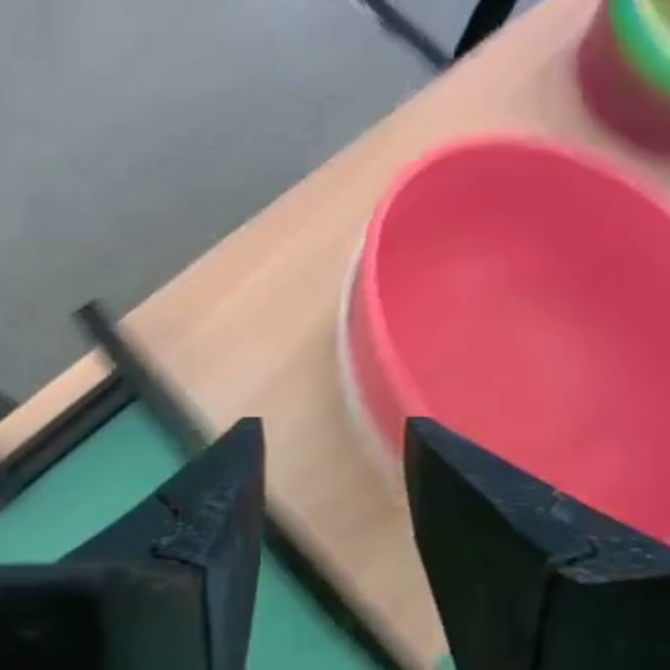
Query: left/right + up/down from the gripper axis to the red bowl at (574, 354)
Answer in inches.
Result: Move 4.4 in to the right and 1.4 in down.
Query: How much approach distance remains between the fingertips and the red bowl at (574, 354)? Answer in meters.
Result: The red bowl at (574, 354) is 0.140 m ahead.
